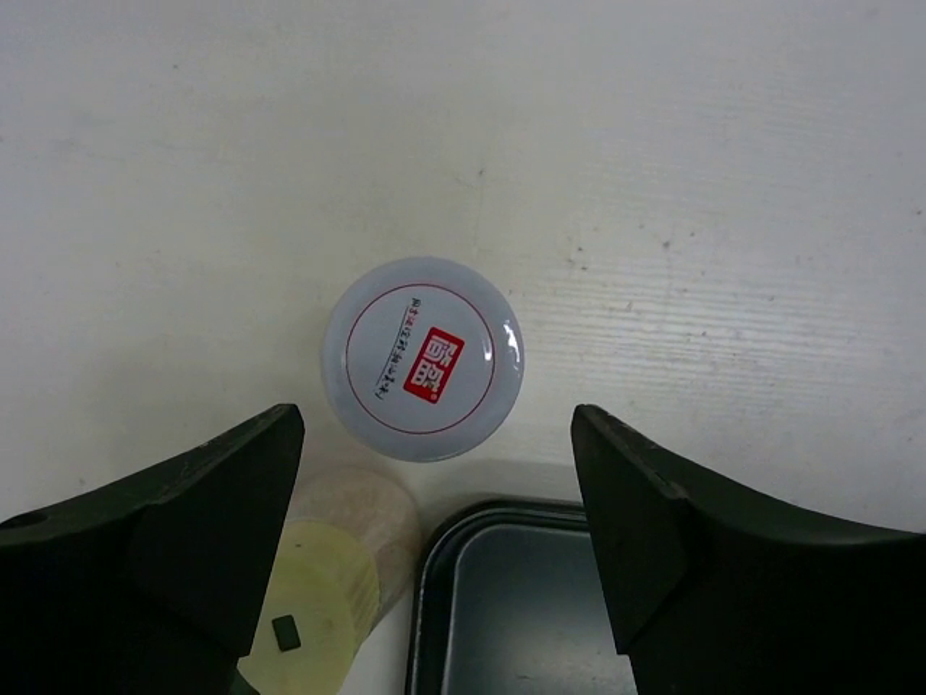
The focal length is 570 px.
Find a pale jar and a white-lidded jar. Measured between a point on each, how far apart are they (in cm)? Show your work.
Pale jar: at (340, 558), depth: about 16.8 cm
White-lidded jar: at (421, 358), depth: about 16.7 cm
Gap in the image plane: about 6.5 cm
Depth gap = 16.8 - 16.7 = 0.1 cm
Straight-line distance = sqrt(gap in the image plane^2 + depth gap^2) = sqrt(6.5^2 + 0.1^2) = 6.5 cm
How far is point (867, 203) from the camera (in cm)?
25.6
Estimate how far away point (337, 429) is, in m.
0.263
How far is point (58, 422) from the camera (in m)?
0.269
